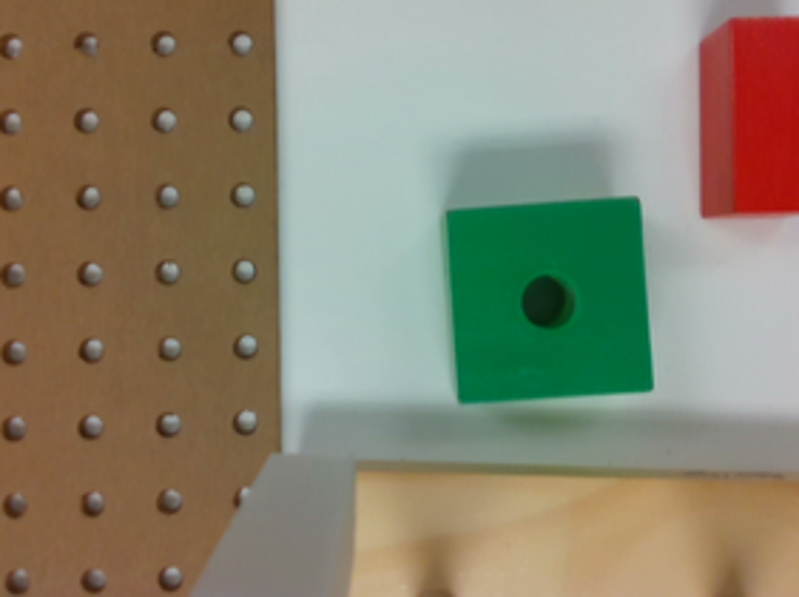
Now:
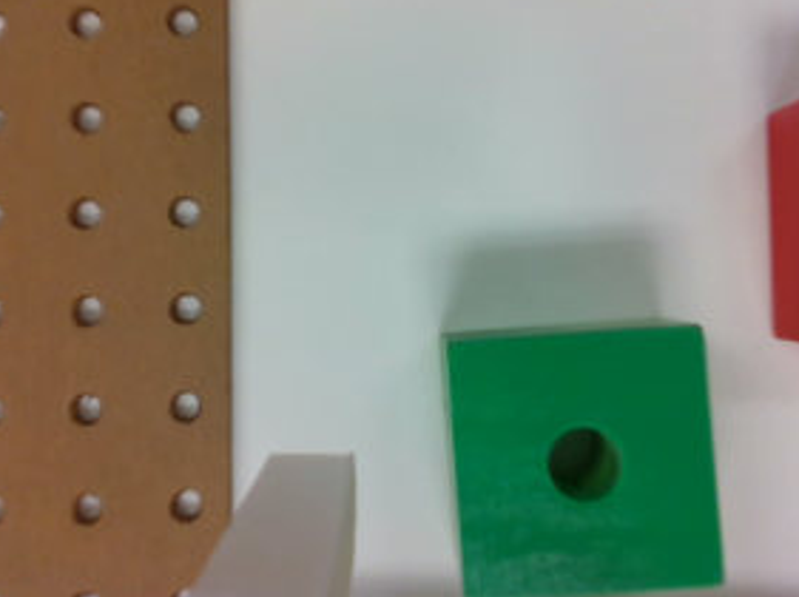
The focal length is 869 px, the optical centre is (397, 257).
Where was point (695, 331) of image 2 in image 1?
[634, 201]
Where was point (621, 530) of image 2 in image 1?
[576, 350]
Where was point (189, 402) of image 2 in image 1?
[246, 268]
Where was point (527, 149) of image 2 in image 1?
[509, 70]
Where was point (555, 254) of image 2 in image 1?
[531, 153]
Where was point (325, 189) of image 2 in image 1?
[351, 102]
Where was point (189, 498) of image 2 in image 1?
[247, 343]
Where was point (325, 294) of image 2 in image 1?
[351, 184]
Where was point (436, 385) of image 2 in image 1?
[438, 255]
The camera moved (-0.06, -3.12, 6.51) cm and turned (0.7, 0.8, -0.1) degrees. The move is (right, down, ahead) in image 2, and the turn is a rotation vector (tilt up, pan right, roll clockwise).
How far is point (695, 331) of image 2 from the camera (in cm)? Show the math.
Match in image 1: (634, 201)
Lens distortion: small
Corrected for the turn = (634, 201) rotated by (-0.7, -0.8, 0.1) degrees = (621, 212)
Disparity in y = 212 - 331 = -119 px
Pixels from centre = 212 - 257 = -45 px
Depth = (focal length * move down - pixels from centre * move ahead) / disparity = (869 * (-3.12) - (-45) * 6.51) / (-119) = (-2711.28 - (-292.95)) / (-119) = -2418.33 / (-119) = 20.3 cm
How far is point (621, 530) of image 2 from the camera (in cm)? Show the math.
Match in image 1: (576, 350)
Lens distortion: small
Corrected for the turn = (576, 350) rotated by (-0.7, -0.8, 0.1) degrees = (563, 361)
Disparity in y = 361 - 530 = -169 px
Pixels from centre = 361 - 257 = 104 px
Depth = (focal length * move down - pixels from centre * move ahead) / disparity = (869 * (-3.12) - 104 * 6.51) / (-169) = (-2711.28 - 677.04) / (-169) = -3388.32 / (-169) = 20.0 cm
